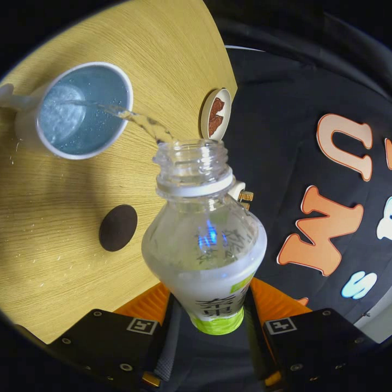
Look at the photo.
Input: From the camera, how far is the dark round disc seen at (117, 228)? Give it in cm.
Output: That's 32.0 cm.
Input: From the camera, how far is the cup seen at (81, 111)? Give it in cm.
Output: That's 14.3 cm.
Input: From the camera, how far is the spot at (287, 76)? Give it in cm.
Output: That's 60.0 cm.
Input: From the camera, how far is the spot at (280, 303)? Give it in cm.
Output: That's 8.4 cm.
